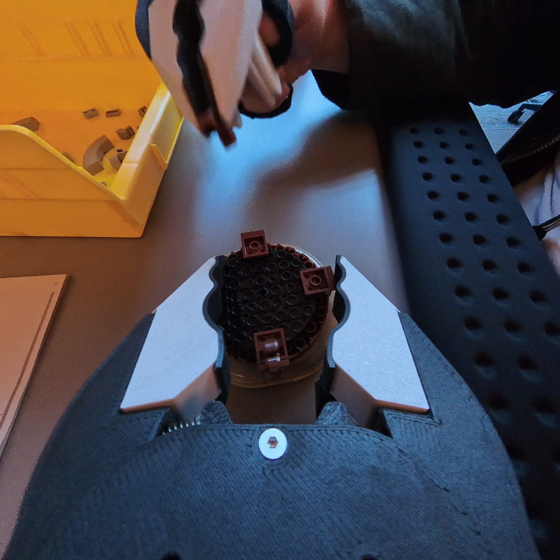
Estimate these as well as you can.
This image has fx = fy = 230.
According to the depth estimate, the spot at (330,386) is 7.4 centimetres from the camera.
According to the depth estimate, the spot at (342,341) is 7.9 centimetres from the camera.
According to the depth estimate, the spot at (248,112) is 21.0 centimetres from the camera.
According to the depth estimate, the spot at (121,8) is 21.3 centimetres from the camera.
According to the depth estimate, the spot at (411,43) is 21.7 centimetres from the camera.
